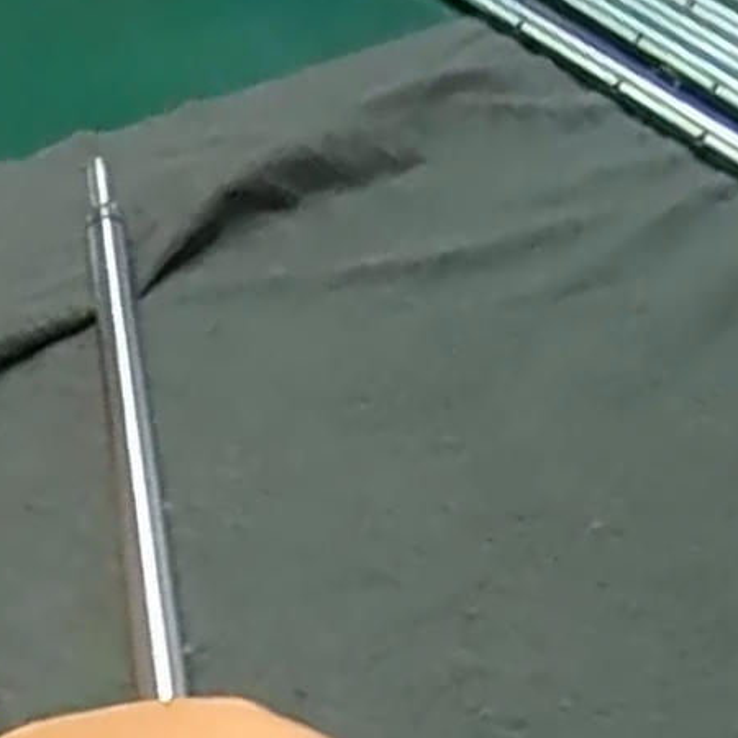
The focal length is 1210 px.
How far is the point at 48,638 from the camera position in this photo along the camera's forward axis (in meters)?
0.186

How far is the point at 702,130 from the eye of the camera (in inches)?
10.61

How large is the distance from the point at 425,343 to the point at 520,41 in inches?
4.50

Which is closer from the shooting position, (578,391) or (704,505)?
(704,505)

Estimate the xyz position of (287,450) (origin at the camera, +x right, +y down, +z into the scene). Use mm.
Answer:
(-14, 14, 211)

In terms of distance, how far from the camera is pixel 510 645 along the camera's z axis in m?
0.177

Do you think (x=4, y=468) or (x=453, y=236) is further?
(x=453, y=236)

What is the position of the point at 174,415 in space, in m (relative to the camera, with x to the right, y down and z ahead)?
(-0.034, 0.008, 0.217)

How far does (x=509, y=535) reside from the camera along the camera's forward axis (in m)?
0.194

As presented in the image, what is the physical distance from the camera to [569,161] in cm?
27.6

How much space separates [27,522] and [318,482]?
1.91 inches

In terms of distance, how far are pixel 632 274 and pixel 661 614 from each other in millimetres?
82

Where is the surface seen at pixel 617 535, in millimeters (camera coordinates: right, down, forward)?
(40, 27, 192)

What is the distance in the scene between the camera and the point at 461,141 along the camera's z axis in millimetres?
279

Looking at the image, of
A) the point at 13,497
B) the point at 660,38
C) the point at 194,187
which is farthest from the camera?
the point at 660,38

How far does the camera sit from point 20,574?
0.197 meters

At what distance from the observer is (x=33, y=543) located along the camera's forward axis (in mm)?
203

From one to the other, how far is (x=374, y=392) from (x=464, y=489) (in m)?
0.032

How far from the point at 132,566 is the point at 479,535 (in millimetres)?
54

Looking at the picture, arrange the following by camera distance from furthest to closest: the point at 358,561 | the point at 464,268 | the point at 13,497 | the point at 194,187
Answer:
the point at 194,187
the point at 464,268
the point at 13,497
the point at 358,561

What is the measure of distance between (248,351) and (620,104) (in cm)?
11.6

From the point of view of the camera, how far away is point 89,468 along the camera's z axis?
21.2cm

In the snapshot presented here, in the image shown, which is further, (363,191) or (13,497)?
(363,191)
